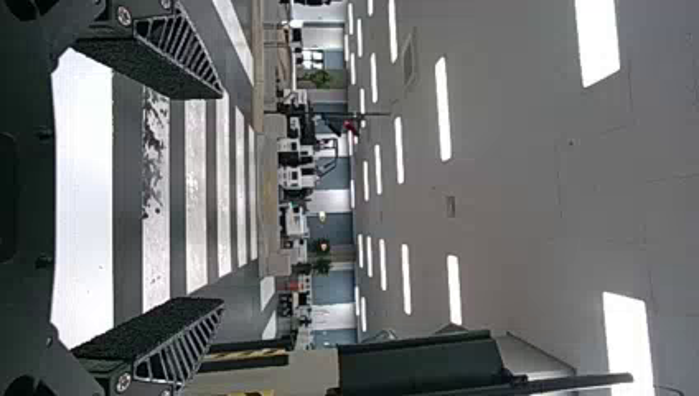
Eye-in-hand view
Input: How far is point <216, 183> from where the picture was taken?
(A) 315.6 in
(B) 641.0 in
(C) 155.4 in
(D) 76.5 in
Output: C
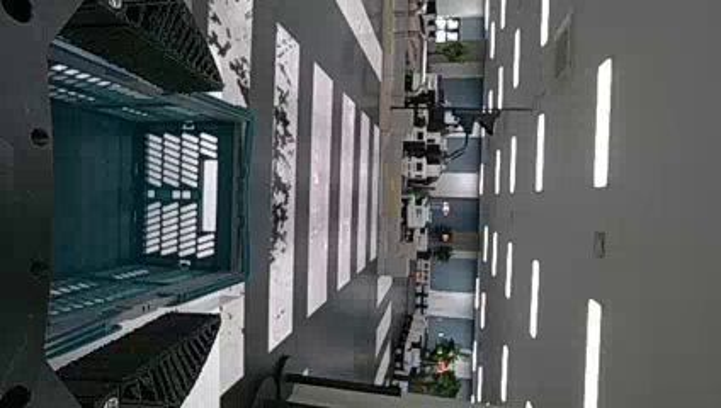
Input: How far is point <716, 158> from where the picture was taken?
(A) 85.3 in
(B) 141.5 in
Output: A
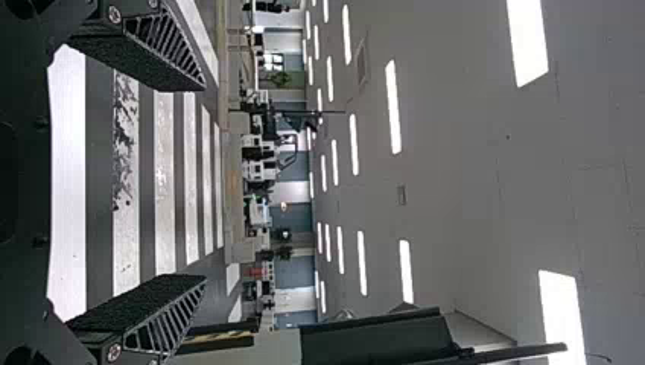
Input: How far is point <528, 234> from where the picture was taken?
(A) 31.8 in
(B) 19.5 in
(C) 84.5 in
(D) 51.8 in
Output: C
